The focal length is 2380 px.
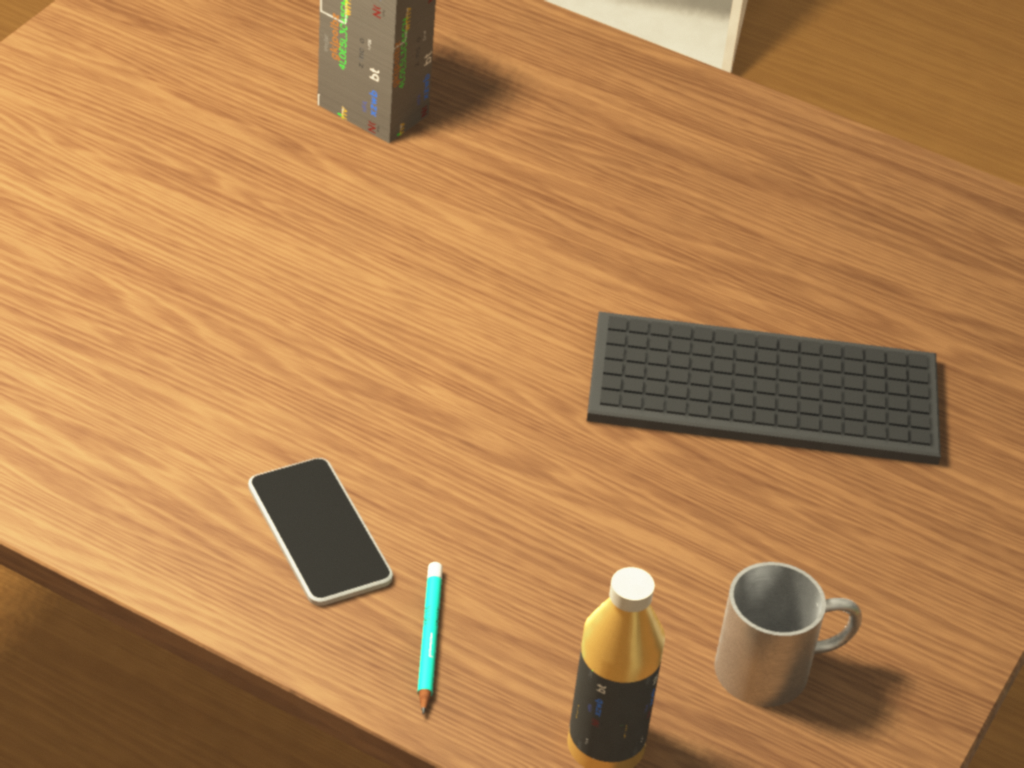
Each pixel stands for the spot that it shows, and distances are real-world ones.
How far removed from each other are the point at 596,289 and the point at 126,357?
0.43 metres

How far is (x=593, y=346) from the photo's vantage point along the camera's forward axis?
2.10 meters

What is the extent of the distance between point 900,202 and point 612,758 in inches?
29.71

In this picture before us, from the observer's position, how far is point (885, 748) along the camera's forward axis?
5.910 ft

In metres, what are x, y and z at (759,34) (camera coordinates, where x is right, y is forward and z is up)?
(0.398, 3.831, 0.562)

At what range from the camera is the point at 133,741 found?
2.73 m

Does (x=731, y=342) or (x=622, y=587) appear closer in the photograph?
(x=622, y=587)

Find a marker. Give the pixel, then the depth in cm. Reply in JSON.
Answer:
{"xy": [429, 634], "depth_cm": 183.3}

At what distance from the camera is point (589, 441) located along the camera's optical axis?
2014 millimetres

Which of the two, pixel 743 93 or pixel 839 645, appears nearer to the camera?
pixel 839 645

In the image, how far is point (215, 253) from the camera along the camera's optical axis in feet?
7.06

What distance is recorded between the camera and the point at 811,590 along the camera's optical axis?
1810 mm

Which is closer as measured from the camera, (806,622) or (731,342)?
(806,622)

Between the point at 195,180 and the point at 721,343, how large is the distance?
0.52m

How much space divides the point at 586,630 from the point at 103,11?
1.01 meters

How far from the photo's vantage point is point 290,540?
1896mm

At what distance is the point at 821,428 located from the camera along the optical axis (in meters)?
2.03

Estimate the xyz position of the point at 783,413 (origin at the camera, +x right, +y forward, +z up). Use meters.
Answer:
(0.232, 2.032, -0.025)

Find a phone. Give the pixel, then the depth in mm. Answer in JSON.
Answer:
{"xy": [320, 531], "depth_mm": 1906}
